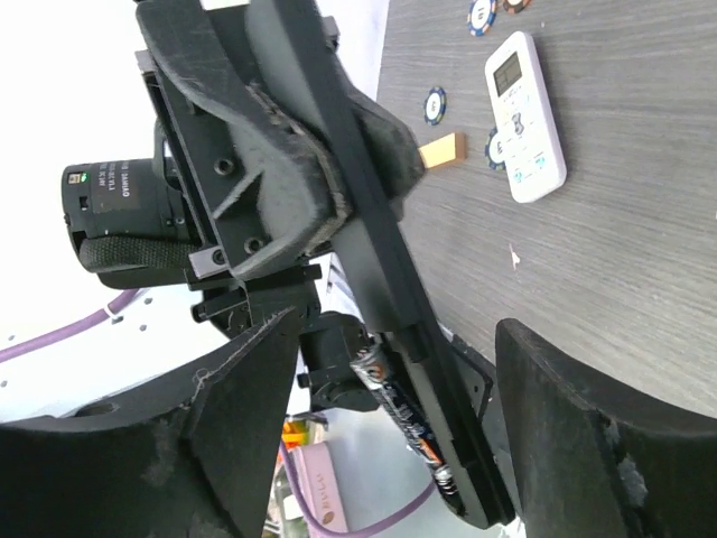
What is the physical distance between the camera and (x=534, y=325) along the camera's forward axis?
0.382m

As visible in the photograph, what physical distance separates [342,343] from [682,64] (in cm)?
33.0

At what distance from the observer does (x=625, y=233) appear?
30.5cm

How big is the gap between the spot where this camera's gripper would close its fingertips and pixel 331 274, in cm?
60.8

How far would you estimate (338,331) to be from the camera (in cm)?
45.1

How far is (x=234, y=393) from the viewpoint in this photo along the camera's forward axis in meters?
0.097

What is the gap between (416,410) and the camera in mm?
129

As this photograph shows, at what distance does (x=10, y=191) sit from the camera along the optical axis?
1.954ft

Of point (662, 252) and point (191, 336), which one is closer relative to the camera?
point (662, 252)

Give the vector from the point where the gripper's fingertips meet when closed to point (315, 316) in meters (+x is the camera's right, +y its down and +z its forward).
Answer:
(-0.040, 0.015, 0.185)

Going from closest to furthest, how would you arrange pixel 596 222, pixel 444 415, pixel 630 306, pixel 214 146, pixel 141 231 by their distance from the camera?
pixel 444 415 < pixel 214 146 < pixel 141 231 < pixel 630 306 < pixel 596 222

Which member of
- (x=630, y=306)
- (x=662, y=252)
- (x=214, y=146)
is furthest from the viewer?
(x=630, y=306)

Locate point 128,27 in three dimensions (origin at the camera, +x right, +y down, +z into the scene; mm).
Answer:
(-261, -276, 578)

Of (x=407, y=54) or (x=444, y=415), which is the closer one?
(x=444, y=415)

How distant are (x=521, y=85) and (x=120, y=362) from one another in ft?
1.134

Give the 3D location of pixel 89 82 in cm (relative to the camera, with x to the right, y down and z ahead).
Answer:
(-30.7, -21.4, 58.4)

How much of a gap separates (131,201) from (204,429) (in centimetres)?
19.3

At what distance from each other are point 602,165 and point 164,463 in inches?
13.13

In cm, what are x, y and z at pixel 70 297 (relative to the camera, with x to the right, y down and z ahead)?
(-36.8, 3.7, 65.7)

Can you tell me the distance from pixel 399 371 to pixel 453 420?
0.021 meters

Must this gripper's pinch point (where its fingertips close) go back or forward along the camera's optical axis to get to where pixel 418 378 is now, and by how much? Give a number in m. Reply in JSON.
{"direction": "back", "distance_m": 0.030}

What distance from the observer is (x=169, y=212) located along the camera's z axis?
9.83 inches

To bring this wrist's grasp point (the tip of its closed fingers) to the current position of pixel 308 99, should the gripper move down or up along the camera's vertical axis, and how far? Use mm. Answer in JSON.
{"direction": "up", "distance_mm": 58}

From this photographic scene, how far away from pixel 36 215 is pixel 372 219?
0.632 m

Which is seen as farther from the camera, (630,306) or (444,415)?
(630,306)

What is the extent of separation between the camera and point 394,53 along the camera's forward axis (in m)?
0.592

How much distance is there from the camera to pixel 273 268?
16.6 cm
